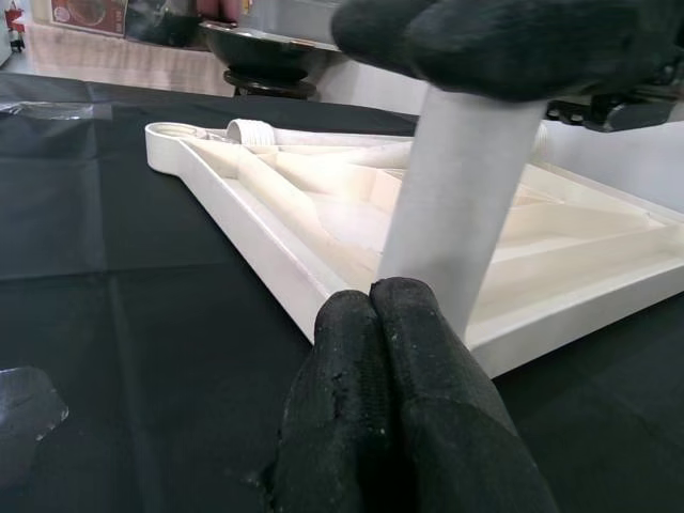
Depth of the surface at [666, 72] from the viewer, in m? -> 0.110 meters
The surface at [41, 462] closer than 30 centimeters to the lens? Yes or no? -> yes
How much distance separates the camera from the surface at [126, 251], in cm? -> 25.3 centimeters
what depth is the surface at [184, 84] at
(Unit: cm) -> 119.1 centimeters
